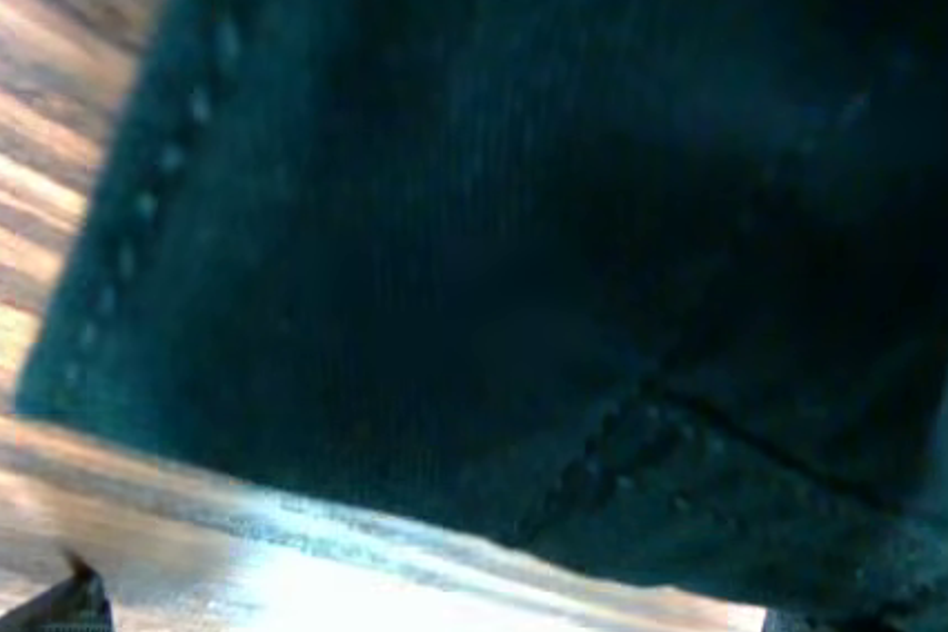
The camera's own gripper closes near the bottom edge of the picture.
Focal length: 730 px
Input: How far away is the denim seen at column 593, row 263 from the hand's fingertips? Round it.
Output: It's 6 centimetres.
